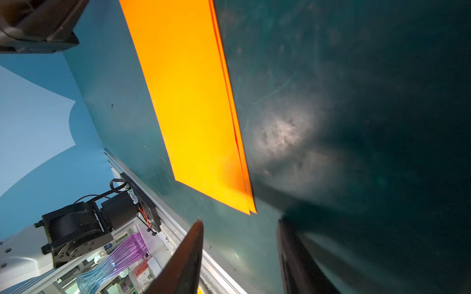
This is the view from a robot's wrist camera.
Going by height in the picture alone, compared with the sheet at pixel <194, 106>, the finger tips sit lower.
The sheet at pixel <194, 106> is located 0.077 metres from the end effector's fingertips.
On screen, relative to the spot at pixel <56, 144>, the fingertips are lower.
